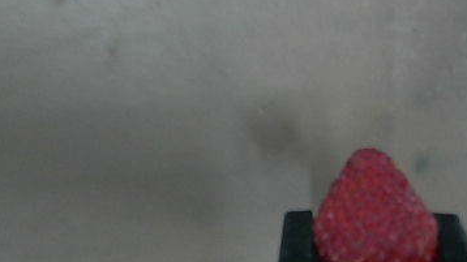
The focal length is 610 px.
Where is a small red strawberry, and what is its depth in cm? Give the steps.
Position in the image: (377, 227)
Edges: (313, 235), (438, 235)
Apparent span = 438 - 313 = 125 px
True span ≈ 2.8 cm
Depth = focal length × true span / apparent span = 610 × 2.8 / 125 = 13.7 cm
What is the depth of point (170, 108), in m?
0.16
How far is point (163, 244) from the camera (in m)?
0.17
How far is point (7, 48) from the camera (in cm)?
15.2
